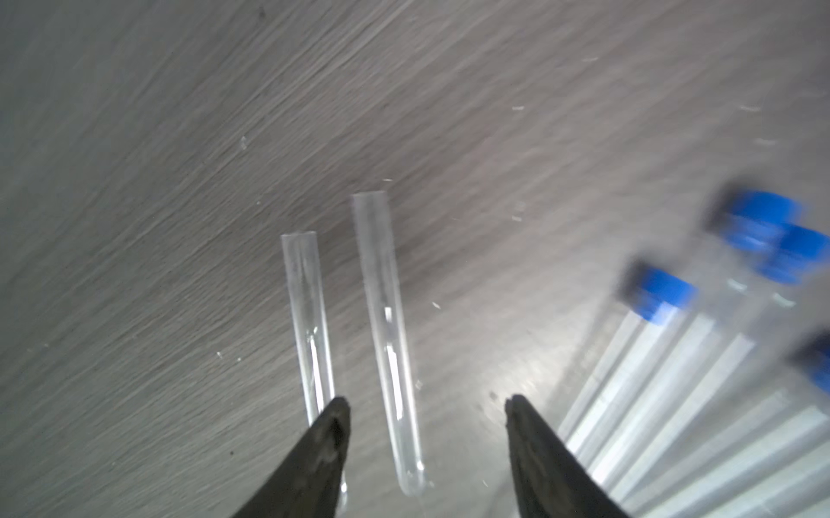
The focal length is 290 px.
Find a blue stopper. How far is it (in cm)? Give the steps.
Position in the image: (661, 290)
Edges: (651, 321), (673, 276)
Size in the image = sqrt((673 - 651)^2 + (321 - 276)^2) = 50 px
Physical size ≈ 2.0 cm
Distance from the camera = focal length * physical size / size in the image = 290 * 2.0 / 50 = 11.6 cm
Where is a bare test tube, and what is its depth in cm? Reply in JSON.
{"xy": [373, 220], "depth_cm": 14.4}
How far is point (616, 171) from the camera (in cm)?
12.7
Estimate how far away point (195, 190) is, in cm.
15.3
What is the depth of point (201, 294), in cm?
16.2
